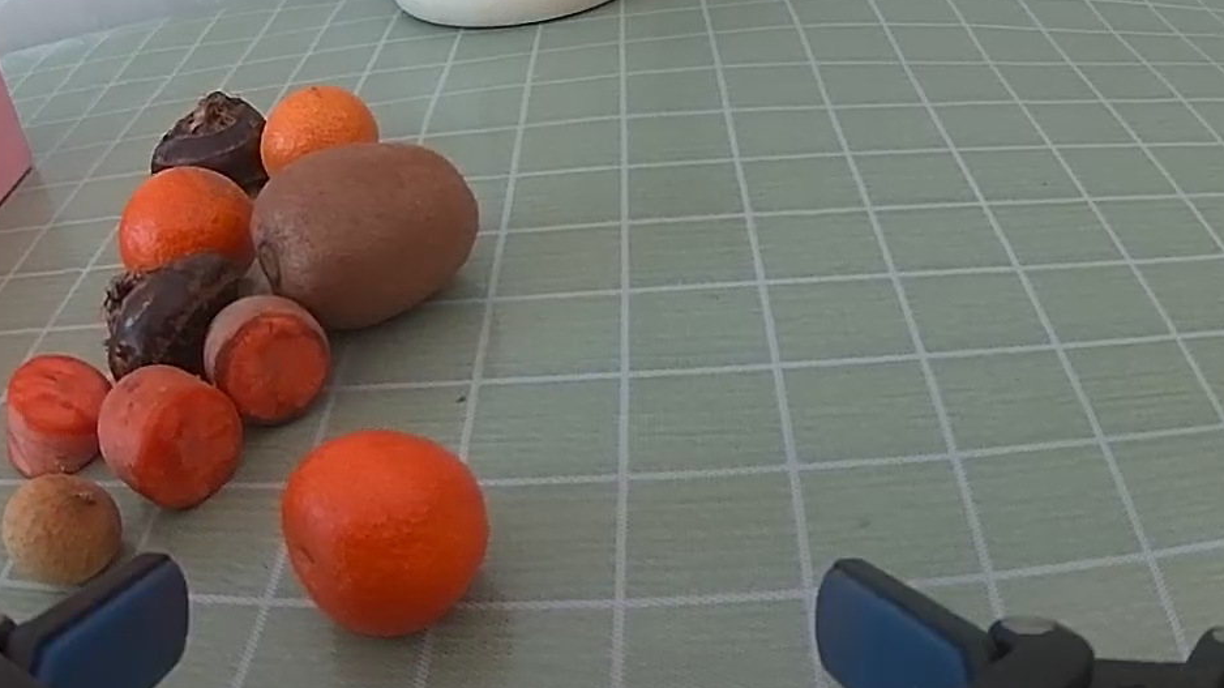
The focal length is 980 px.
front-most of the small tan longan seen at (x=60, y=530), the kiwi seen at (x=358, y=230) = the small tan longan
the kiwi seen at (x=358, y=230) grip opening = 6 cm
